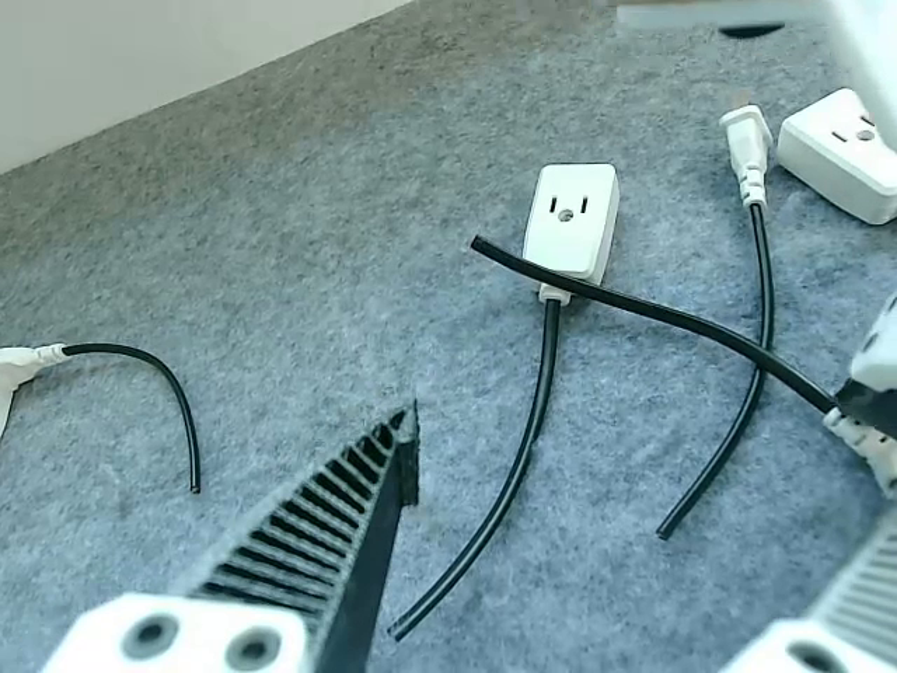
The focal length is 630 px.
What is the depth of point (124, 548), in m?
0.24
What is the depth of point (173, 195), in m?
0.36
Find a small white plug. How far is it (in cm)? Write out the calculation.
Location: (749, 136)
Opposite edges: (739, 108), (766, 203)
Apparent size = sqrt((766 - 739)**2 + (203 - 108)**2) = 99 px
Actual size ~ 3.7 cm
Distance = focal length * actual size / apparent size = 630 * 3.7 / 99 = 23.5 cm
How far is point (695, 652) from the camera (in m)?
0.17
